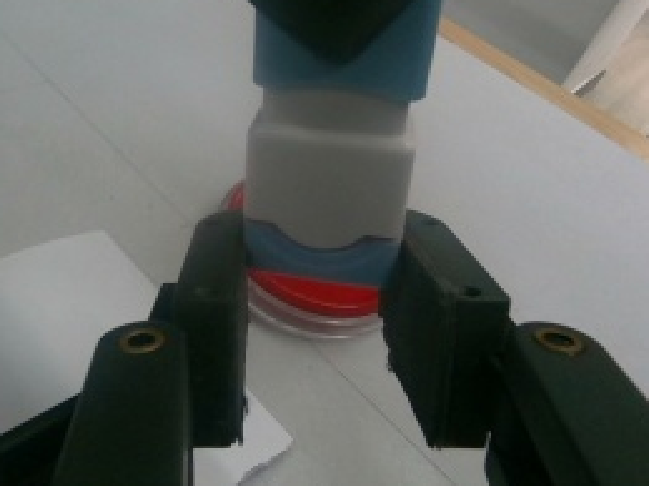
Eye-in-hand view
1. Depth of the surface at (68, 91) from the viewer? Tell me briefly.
Looking through the camera, the surface at (68, 91) is about 24.4 centimeters away.
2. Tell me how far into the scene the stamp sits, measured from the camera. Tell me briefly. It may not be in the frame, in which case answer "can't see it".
The stamp is at a depth of 8.2 centimeters.
